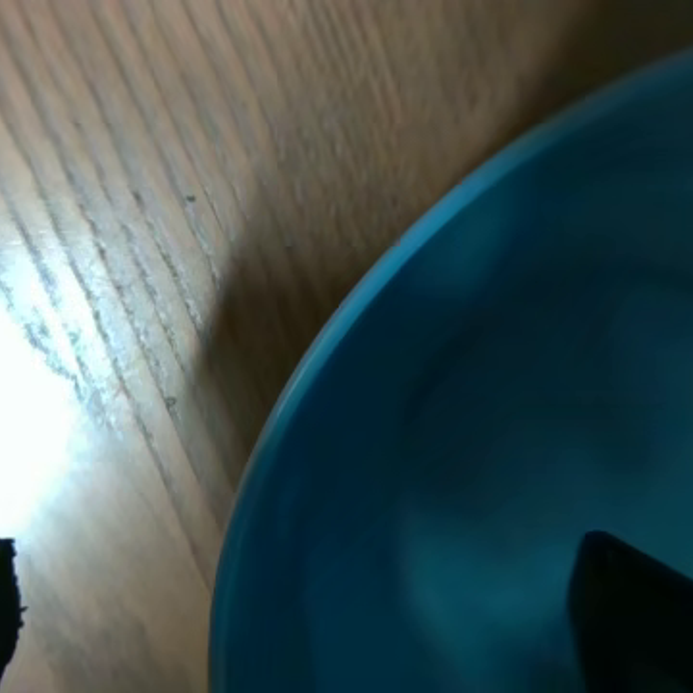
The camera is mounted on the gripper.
Side of the blue bowl located at x=586, y=328 with respect to the end effector: left or right?
Right
